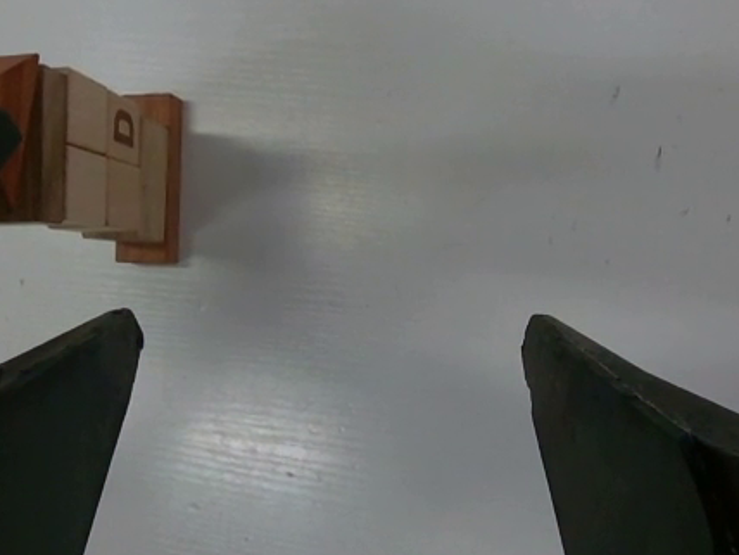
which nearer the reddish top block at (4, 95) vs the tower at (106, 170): The reddish top block.
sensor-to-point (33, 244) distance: 37.5 cm.
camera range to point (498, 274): 33.7 cm.
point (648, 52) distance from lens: 32.6 cm.
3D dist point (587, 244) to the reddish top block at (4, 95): 25.8 cm.
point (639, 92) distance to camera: 32.6 cm.
